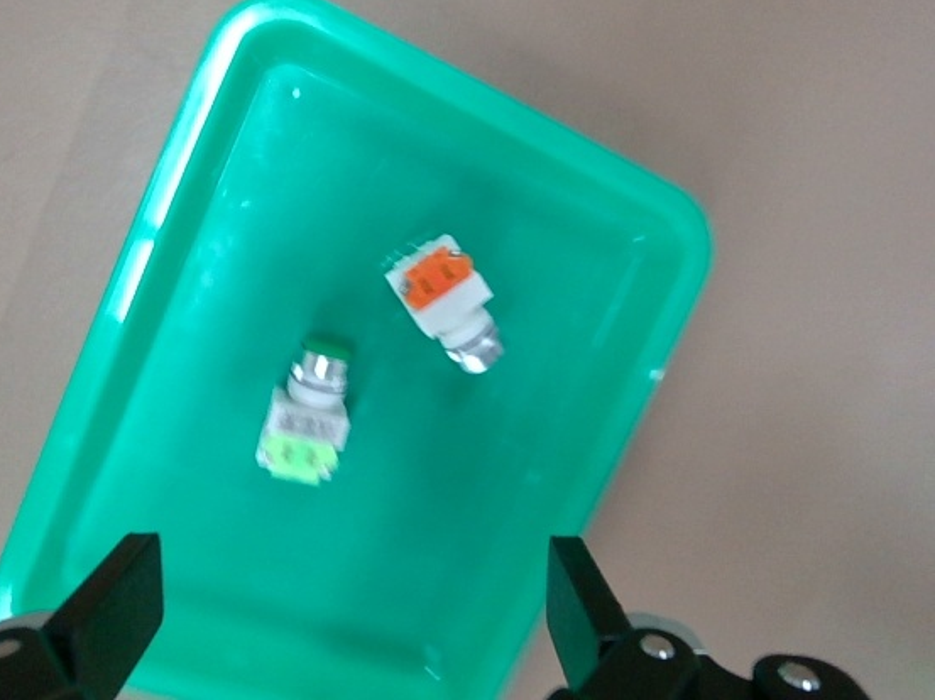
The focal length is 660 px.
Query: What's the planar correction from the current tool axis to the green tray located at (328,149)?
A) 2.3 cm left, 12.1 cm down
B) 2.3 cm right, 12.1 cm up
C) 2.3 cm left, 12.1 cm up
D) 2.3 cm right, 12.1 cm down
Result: C) 2.3 cm left, 12.1 cm up
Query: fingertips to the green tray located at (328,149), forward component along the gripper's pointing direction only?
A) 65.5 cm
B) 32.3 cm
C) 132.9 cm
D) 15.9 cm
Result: D) 15.9 cm
